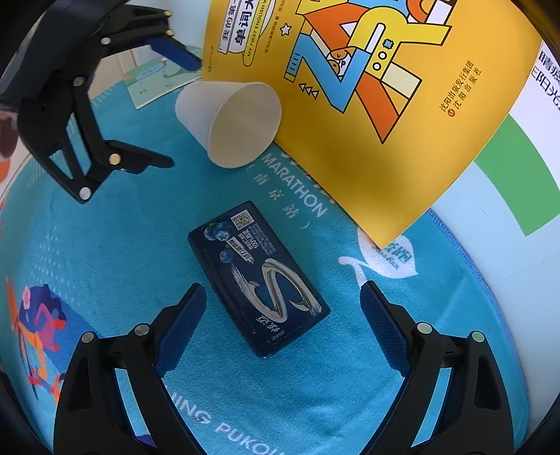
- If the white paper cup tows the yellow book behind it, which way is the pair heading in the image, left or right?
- Left.
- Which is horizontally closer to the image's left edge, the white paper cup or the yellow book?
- The white paper cup.
